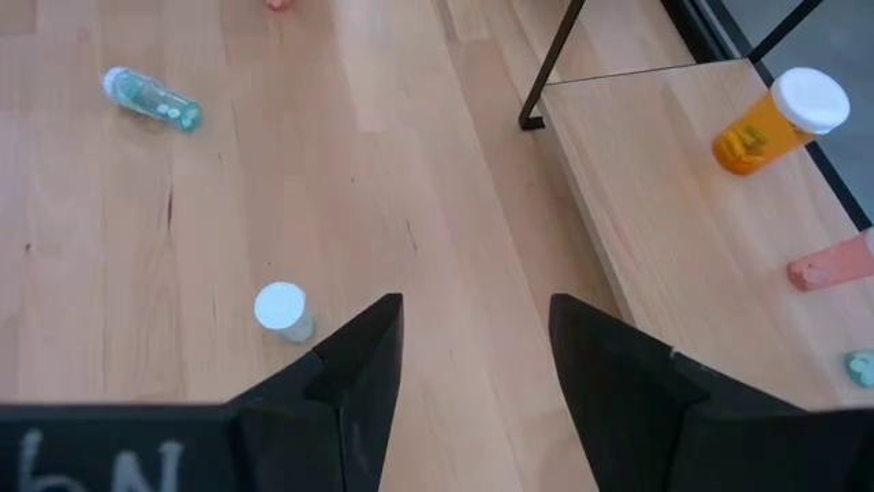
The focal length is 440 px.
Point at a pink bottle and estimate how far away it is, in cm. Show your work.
Position in the image: (836, 265)
Endpoints: (829, 248), (843, 282)
Apparent size = √((843 − 829)² + (282 − 248)²) = 37 px
Real size ≈ 2.2 cm
Distance = focal length × real size ÷ apparent size = 440 × 2.2 ÷ 37 = 26.2 cm
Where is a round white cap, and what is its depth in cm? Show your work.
Position in the image: (280, 301)
Endpoints: (261, 323), (297, 287)
Apparent size = √((297 − 261)² + (323 − 287)²) = 51 px
Real size ≈ 2.6 cm
Distance = focal length × real size ÷ apparent size = 440 × 2.6 ÷ 51 = 22.4 cm
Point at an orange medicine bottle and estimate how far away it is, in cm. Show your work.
Position in the image: (802, 108)
Endpoints: (765, 95), (793, 148)
Apparent size = √((793 − 765)² + (148 − 95)²) = 60 px
Real size ≈ 3.9 cm
Distance = focal length × real size ÷ apparent size = 440 × 3.9 ÷ 60 = 28.6 cm
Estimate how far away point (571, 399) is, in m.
0.096
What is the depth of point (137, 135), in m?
0.333
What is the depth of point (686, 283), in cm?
28.9
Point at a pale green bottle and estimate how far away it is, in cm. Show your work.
Position in the image: (138, 93)
Endpoints: (146, 114), (159, 82)
Apparent size = √((159 − 146)² + (114 − 82)²) = 35 px
Real size ≈ 2.6 cm
Distance = focal length × real size ÷ apparent size = 440 × 2.6 ÷ 35 = 32.7 cm
